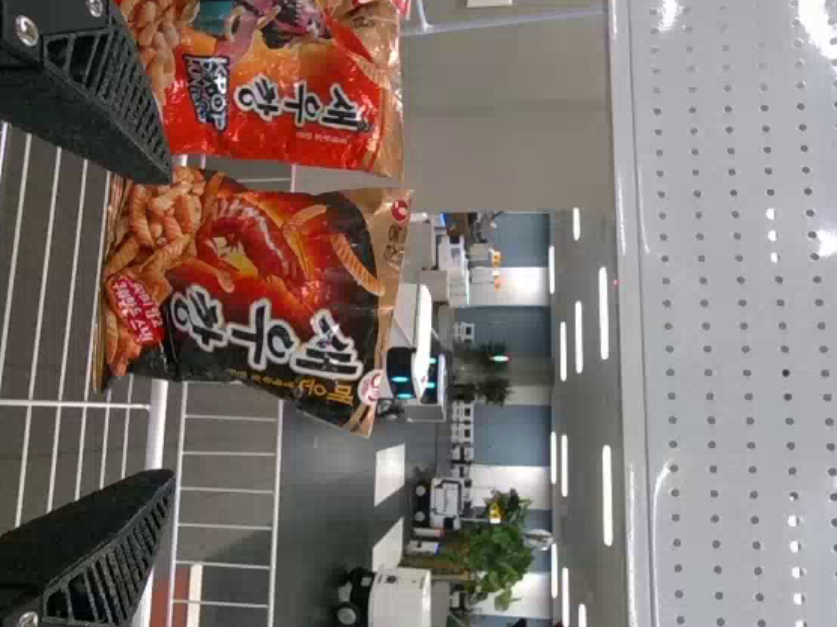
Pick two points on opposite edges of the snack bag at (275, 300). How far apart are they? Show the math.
True size ≈ 18.9 cm
Opposite edges: (102, 281), (390, 314)
Size in pixels = √((390 − 102)² + (314 − 281)²) = 290 px
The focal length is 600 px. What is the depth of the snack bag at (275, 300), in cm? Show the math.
Depth = focal length × true size / size in pixels = 600 × 18.9 / 290 = 39.1 cm
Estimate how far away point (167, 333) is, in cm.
39.3
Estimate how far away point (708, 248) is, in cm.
40.9
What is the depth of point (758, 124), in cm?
41.9
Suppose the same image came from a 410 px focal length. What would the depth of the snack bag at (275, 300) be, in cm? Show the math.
Depth = focal length × true size / size in pixels = 410 × 18.9 / 290 = 26.7 cm
